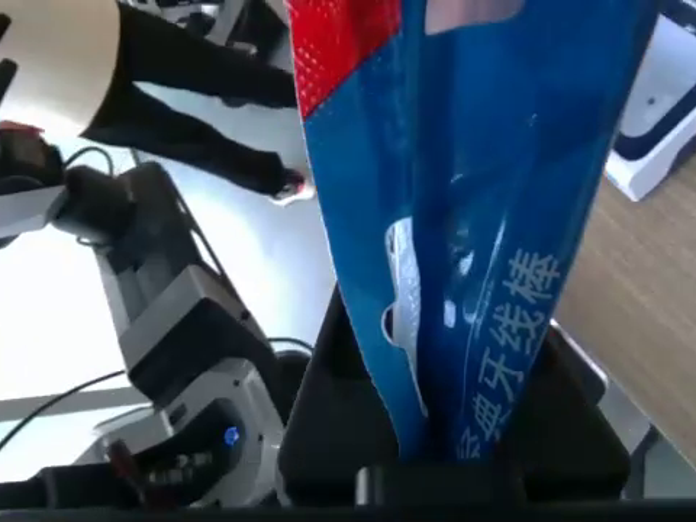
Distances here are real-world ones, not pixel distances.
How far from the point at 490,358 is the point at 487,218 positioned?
20 mm

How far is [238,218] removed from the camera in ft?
6.73

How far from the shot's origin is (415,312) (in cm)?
6.8

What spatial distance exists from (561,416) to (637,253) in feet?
1.05

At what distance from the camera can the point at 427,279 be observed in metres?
0.07

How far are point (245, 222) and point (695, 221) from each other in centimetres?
183.0

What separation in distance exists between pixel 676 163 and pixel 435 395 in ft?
1.11

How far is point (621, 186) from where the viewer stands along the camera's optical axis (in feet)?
1.04

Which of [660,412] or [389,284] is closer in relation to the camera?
[389,284]

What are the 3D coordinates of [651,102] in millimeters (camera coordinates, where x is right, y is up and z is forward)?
(195, 102, 290)

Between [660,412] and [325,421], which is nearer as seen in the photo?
[325,421]

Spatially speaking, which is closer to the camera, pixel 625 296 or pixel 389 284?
pixel 389 284

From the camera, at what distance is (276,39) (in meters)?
1.90

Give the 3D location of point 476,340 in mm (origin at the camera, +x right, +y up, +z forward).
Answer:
(18, -11, 65)

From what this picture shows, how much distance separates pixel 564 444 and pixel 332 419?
3.6cm

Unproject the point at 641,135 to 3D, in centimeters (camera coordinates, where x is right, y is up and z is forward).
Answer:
(19.2, 8.2, 29.6)

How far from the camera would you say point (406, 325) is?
0.224 feet

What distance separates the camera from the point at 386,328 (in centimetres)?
6.9

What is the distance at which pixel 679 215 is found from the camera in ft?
1.06

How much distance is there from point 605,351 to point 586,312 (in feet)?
0.10

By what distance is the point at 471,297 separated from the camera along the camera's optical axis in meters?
0.06
